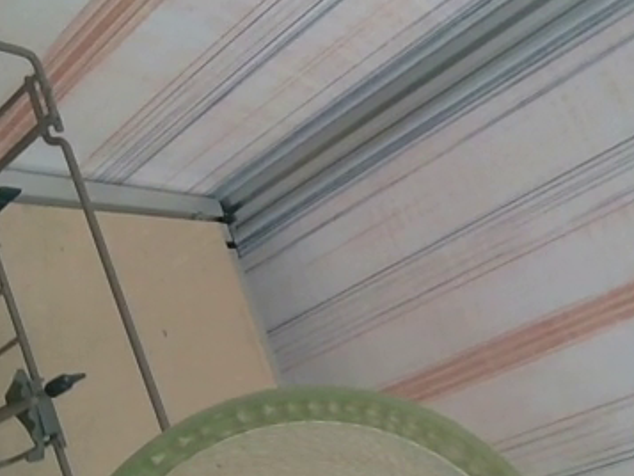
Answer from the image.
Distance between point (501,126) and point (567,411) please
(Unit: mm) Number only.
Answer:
256
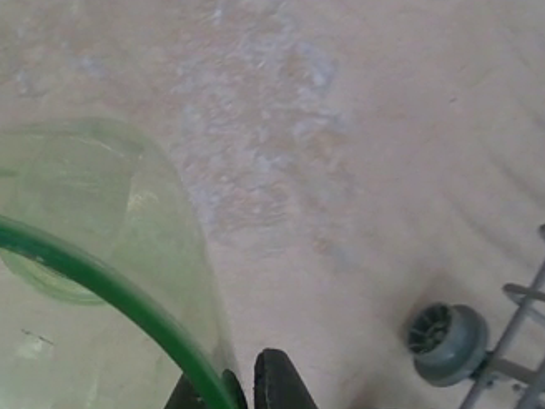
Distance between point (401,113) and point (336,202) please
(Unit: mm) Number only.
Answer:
50
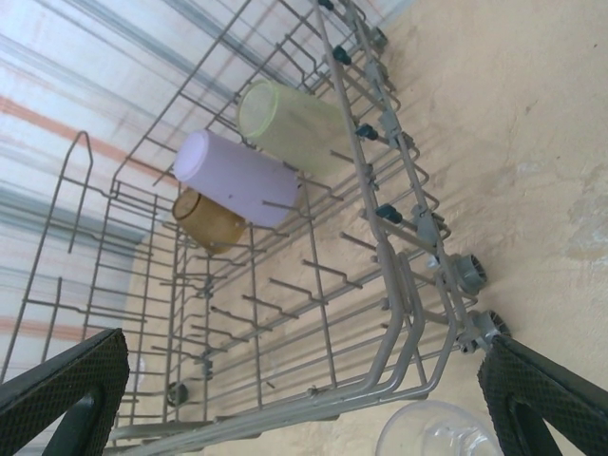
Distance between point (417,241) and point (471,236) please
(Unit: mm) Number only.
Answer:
108
